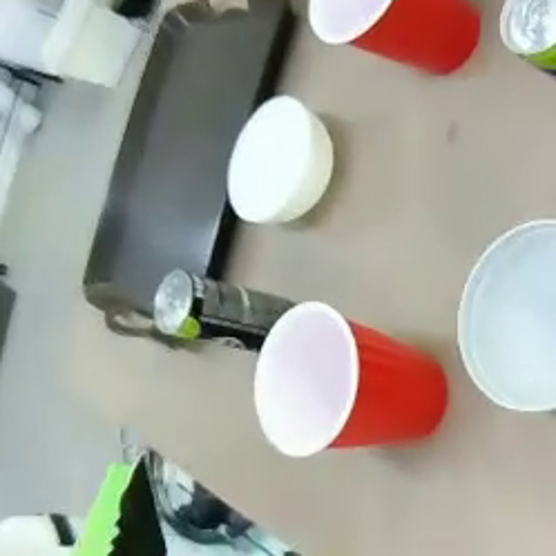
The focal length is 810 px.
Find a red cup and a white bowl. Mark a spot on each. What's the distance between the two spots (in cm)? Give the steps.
Red cup: at (382, 1), depth: about 54.4 cm
White bowl: at (545, 307), depth: about 50.7 cm
Difference across the image: about 23.3 cm
Depth difference = 54.4 - 50.7 = 3.7 cm
Distance = sqrt(difference across the image^2 + depth difference^2) = sqrt(23.3^2 + 3.7^2) = 23.6 cm
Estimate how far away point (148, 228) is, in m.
0.891
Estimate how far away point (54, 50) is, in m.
3.367
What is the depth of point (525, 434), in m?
0.502
